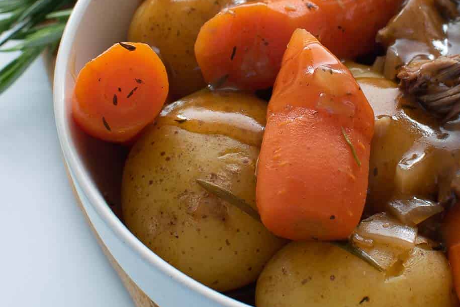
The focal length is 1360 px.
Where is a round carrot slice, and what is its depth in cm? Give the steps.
Pixel: (119, 92)
Edges: (86, 132), (155, 52)
Apparent size = sqrt((155 - 86)**2 + (132 - 52)**2) = 106 px
True size ~ 3.1 cm
Distance = focal length * true size / apparent size = 1360 * 3.1 / 106 = 39.8 cm
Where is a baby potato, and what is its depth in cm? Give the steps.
Pixel: (357, 289)
Edges: (258, 280), (455, 296)
Apparent size = sqrt((455 - 258)**2 + (296 - 280)**2) = 198 px
True size ~ 5.5 cm
Distance = focal length * true size / apparent size = 1360 * 5.5 / 198 = 37.8 cm
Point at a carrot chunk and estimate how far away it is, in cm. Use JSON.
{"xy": [306, 8], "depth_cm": 43.4}
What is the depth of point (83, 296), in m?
0.446
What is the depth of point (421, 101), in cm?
41.2
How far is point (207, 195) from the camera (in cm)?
39.3
